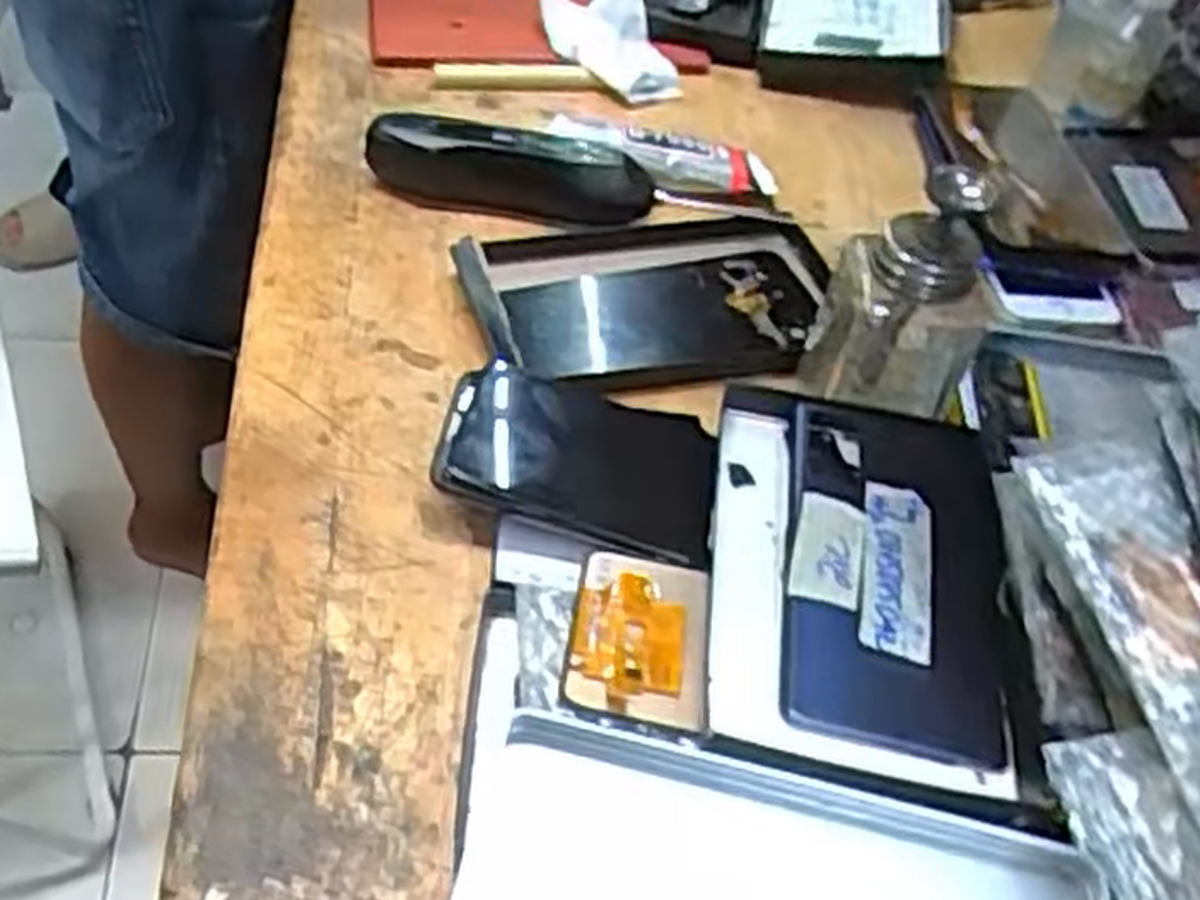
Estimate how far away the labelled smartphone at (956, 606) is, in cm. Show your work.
Edges: (905, 414), (889, 748)
True size across the view ~ 12.1 cm
Size in the image = sqrt((905 - 889)**2 + (748 - 414)**2) = 334 px
Focal length ~ 1230 px
Depth = focal length * true size / size in the image = 1230 * 12.1 / 334 = 44.6 cm
